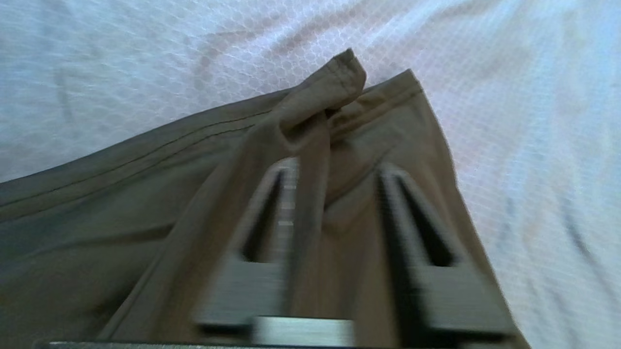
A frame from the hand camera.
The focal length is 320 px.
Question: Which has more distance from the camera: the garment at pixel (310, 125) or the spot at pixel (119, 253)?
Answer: the garment at pixel (310, 125)

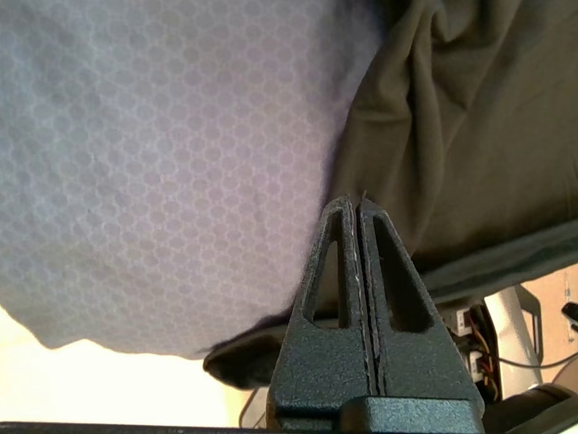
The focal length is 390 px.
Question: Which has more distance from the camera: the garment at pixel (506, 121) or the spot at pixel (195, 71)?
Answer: the garment at pixel (506, 121)

